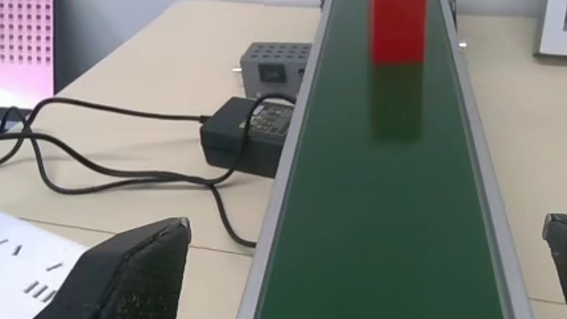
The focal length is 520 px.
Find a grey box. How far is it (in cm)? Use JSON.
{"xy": [272, 65], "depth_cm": 44.8}
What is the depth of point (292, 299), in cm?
18.8
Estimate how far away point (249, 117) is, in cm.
36.2
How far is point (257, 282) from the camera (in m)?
0.196
